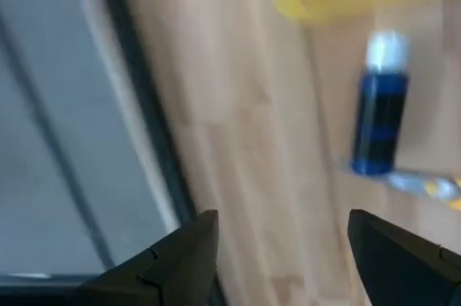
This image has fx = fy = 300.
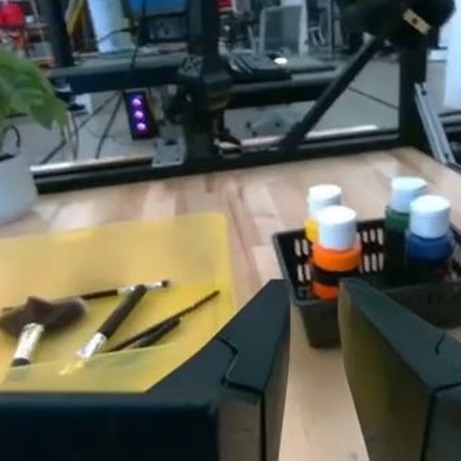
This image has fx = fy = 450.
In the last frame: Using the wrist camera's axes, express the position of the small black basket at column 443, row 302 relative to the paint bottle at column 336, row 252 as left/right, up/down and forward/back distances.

Right by 0.079 metres, down by 0.037 metres and forward by 0.012 metres

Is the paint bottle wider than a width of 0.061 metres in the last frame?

No

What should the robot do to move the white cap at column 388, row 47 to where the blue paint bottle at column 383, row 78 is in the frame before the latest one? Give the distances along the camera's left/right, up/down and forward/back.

Left by 0.005 metres, down by 0.023 metres and back by 0.003 metres

